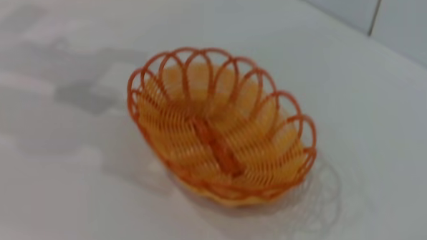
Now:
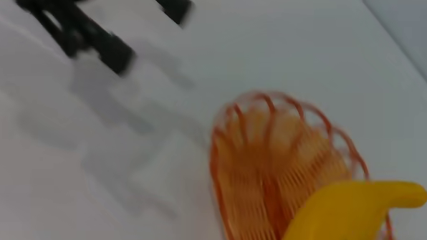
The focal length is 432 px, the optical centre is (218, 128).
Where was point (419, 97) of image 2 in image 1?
[317, 24]
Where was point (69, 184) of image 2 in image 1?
[19, 181]
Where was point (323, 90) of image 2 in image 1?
[231, 45]
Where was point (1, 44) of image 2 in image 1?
out of view
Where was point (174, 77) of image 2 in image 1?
[94, 75]
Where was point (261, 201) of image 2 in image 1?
[196, 139]
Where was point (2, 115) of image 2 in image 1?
out of view
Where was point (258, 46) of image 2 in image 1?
[164, 31]
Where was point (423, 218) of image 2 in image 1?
[345, 108]
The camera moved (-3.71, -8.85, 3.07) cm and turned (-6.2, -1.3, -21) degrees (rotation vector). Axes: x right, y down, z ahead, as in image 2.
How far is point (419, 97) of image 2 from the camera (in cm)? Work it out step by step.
Match in image 1: (317, 24)
Lens distortion: small
Corrected for the turn = (317, 24) rotated by (6.2, 1.3, 21) degrees = (371, 20)
Parallax in y = 20 - 97 = -77 px
Pixels from centre = 20 - 128 = -108 px
Depth = (focal length * move down - pixels from centre * move ahead) / parallax = (432 * (-8.85) - (-108) * 3.07) / (-77) = (-3823.2 - (-331.56)) / (-77) = -3491.64 / (-77) = 45.3 cm
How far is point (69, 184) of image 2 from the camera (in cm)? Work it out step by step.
Match in image 1: (19, 181)
Lens distortion: small
Corrected for the turn = (19, 181) rotated by (6.2, 1.3, 21) degrees = (33, 62)
Parallax in y = 62 - 184 = -122 px
Pixels from centre = 62 - 128 = -66 px
Depth = (focal length * move down - pixels from centre * move ahead) / parallax = (432 * (-8.85) - (-66) * 3.07) / (-122) = (-3823.2 - (-202.62)) / (-122) = -3620.58 / (-122) = 29.7 cm
